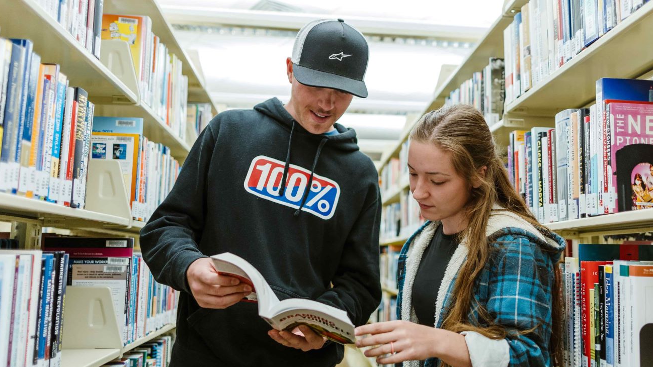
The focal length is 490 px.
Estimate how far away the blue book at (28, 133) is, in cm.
99.9
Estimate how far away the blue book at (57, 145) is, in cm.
114.6
